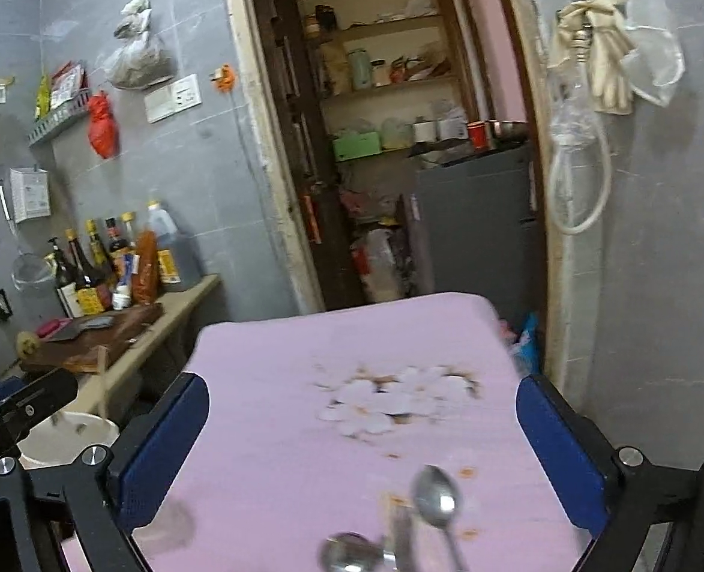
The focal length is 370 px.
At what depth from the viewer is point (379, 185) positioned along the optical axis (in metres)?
2.10

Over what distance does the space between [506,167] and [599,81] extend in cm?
64.2

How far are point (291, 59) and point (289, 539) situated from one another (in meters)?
1.73

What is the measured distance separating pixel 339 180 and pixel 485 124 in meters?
0.93

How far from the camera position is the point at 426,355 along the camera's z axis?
1.546 ft

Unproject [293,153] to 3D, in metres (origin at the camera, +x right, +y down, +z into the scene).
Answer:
(-0.164, -0.366, 0.968)

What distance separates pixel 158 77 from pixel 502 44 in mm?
1332

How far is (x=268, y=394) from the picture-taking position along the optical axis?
46.4 cm

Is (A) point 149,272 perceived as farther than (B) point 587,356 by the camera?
No

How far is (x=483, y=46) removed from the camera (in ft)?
4.89

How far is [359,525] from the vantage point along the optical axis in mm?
263

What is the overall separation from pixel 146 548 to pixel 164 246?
0.77 meters

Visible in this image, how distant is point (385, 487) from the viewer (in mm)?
296

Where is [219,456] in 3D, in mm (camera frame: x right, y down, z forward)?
(-149, 194, 368)

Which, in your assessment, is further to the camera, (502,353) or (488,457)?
(502,353)

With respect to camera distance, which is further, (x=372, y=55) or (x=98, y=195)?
(x=372, y=55)

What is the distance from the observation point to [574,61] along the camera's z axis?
22.03 inches

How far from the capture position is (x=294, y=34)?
54.92 inches

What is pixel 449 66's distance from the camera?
1.80m

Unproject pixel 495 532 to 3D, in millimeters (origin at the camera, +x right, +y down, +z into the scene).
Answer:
(110, 194, 225)

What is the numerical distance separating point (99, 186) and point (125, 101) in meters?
0.28

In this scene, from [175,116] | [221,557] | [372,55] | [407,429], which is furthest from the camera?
[372,55]

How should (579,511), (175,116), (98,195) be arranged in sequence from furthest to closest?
(98,195) > (175,116) > (579,511)
